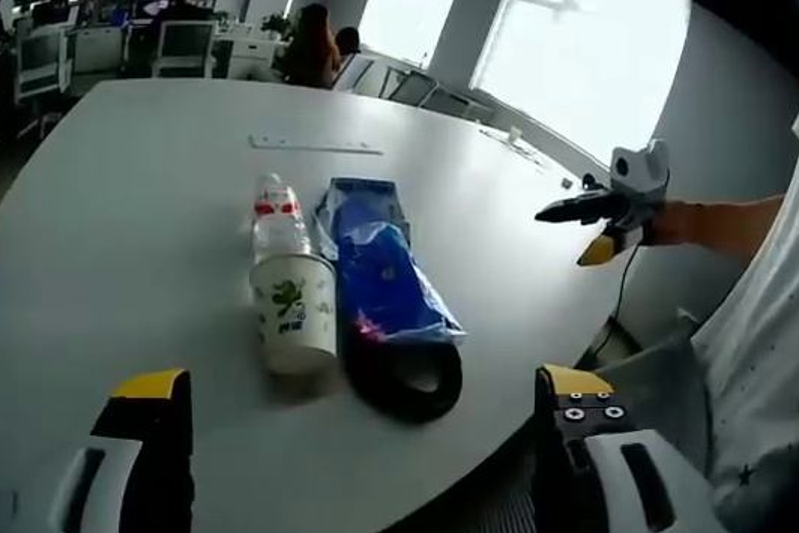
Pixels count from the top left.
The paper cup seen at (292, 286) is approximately 59 mm in width.
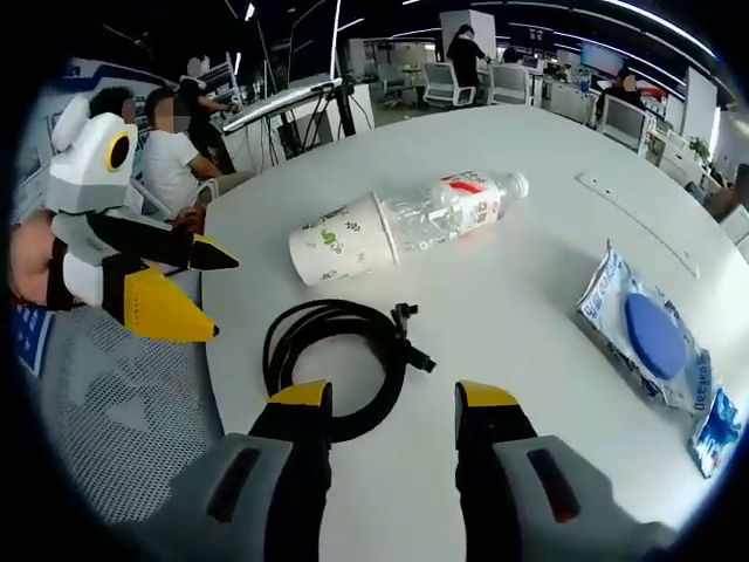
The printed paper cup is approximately 55 mm in width.
